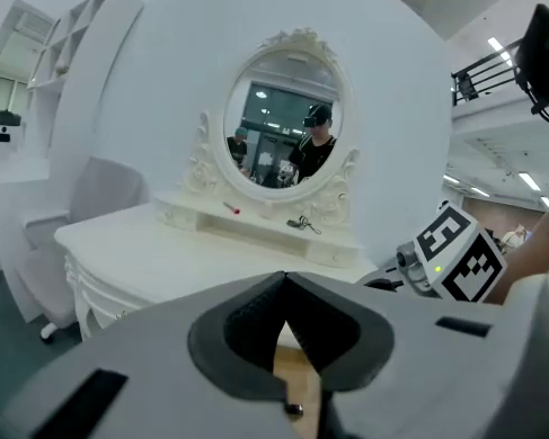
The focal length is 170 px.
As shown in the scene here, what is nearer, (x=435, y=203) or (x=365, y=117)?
(x=365, y=117)

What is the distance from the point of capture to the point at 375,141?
22.60 inches

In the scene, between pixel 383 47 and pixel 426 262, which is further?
pixel 383 47

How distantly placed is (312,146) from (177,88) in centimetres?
64.0

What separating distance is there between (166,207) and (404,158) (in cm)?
95.2

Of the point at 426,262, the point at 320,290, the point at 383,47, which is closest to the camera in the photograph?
the point at 320,290

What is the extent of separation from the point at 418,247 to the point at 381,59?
85.6cm

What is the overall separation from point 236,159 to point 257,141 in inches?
4.34

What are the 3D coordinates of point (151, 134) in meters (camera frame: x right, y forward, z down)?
(-0.555, 0.603, -0.358)

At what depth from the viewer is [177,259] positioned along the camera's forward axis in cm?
40.0

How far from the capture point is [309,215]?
2.050 ft

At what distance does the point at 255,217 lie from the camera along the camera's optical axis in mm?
584

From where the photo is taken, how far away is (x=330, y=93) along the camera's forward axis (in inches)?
20.76

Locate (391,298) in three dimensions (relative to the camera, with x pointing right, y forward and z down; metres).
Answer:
(0.056, 0.071, 0.041)

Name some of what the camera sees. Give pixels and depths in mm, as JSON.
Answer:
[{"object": "worktop", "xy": [142, 254], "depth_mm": 363}]

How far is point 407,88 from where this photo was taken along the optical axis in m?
0.494

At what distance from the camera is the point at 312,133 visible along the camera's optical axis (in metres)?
0.582

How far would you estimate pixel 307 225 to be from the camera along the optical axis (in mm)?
603
